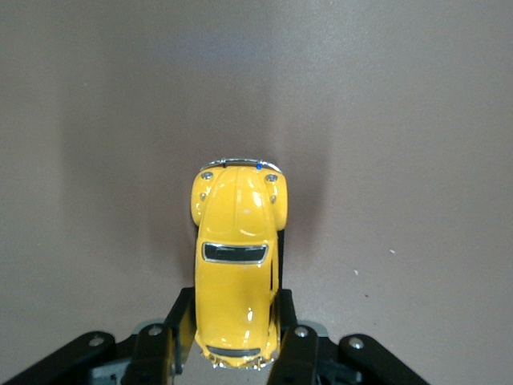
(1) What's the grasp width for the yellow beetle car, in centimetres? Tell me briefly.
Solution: The width of the yellow beetle car is 3.7cm.
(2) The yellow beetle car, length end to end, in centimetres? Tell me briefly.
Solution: The estimated length of the yellow beetle car is 9.9cm.
